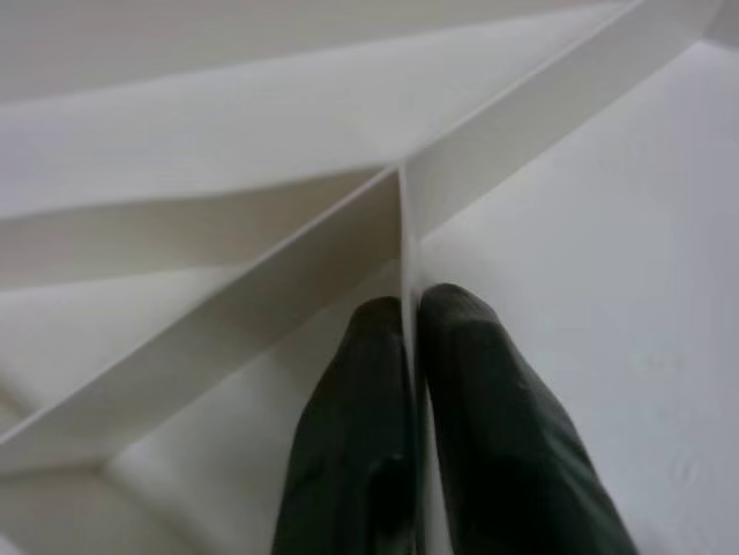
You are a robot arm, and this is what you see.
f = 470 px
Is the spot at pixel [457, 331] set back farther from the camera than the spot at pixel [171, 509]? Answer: No.
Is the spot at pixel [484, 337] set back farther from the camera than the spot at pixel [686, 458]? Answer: No.
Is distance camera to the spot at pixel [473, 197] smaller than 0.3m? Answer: Yes.
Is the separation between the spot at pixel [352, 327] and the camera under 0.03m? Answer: No.
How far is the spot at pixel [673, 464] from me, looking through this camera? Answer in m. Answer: 0.103m.
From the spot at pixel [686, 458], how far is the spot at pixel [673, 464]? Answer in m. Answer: 0.003m.
